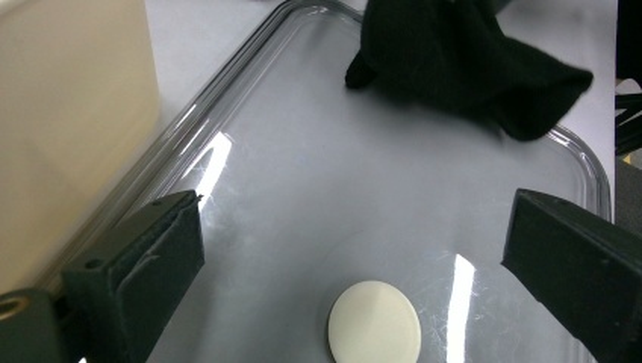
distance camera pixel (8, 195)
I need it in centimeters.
~8 cm
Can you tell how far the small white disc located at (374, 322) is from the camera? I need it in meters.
~0.12 m
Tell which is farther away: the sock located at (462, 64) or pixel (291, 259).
the sock located at (462, 64)
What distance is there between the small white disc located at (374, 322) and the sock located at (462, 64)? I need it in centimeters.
~13 cm
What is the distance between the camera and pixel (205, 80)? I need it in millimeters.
~145 mm
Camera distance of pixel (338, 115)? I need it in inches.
~6 in
